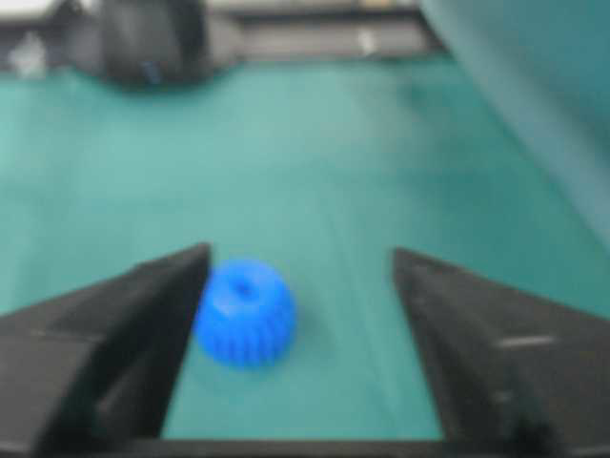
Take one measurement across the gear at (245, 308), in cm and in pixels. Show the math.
Physical size ≈ 6.9 cm
Endpoints: (241, 365), (250, 259)
Size in the image = √((250 − 241)² + (365 − 259)²) = 106 px
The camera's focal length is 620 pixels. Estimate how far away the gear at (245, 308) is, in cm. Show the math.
Depth = focal length × physical size / size in the image = 620 × 6.9 / 106 = 40.4 cm
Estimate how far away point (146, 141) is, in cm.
60.3
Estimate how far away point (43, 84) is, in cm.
67.6
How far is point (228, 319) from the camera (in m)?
0.382
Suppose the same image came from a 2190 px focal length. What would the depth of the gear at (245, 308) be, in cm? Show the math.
Depth = focal length × physical size / size in the image = 2190 × 6.9 / 106 = 142.6 cm
